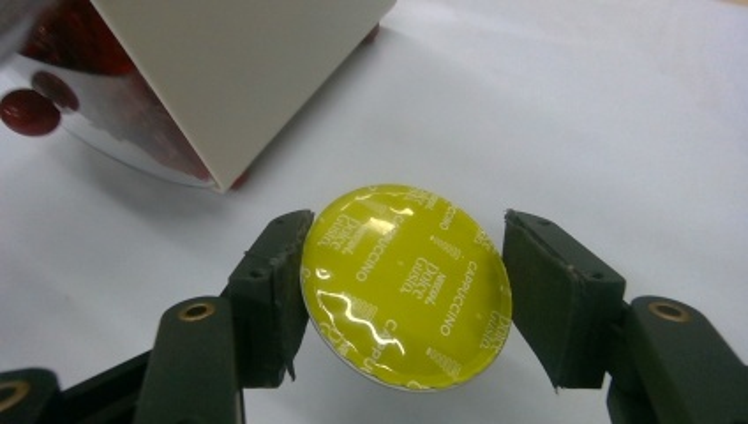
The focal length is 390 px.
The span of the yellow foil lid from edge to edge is 4.9 cm.
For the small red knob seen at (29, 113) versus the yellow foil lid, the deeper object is the small red knob.
